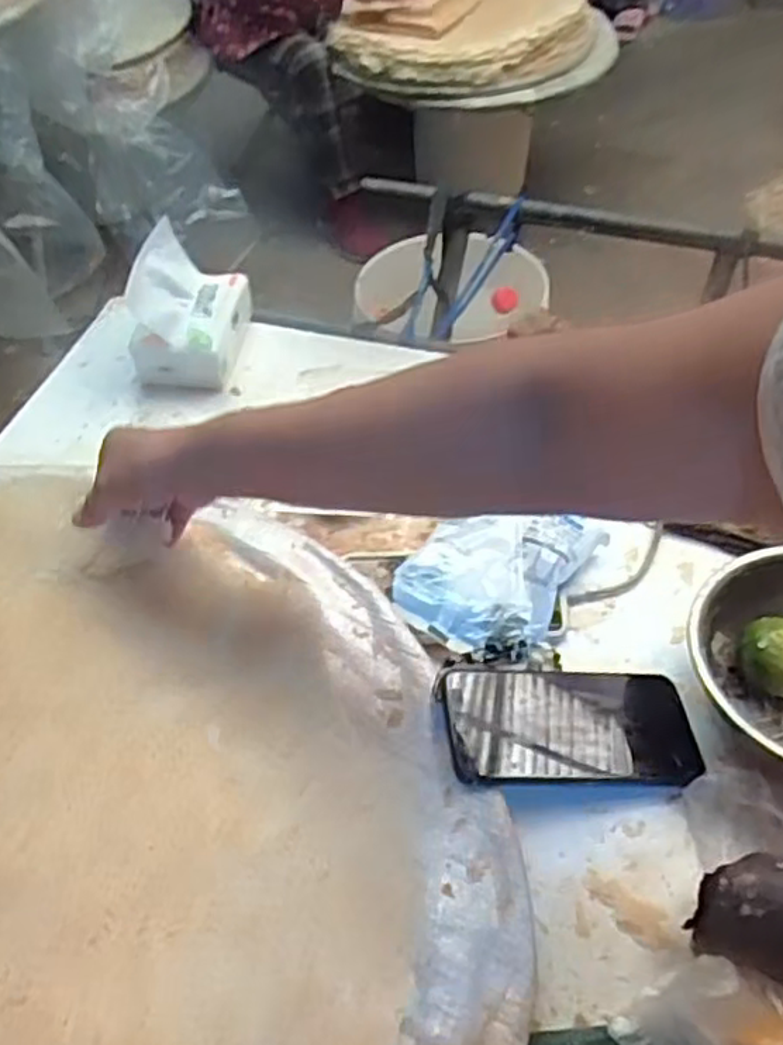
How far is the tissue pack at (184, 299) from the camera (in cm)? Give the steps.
Edge pixels: (167, 216), (166, 388)
True span: about 16.3 cm
Apparent span = sqrt((167 - 166)^2 + (388 - 216)^2) = 172 px
Focal length: about 830 px
Distance = focal length * true span / apparent span = 830 * 16.3 / 172 = 78.7 cm
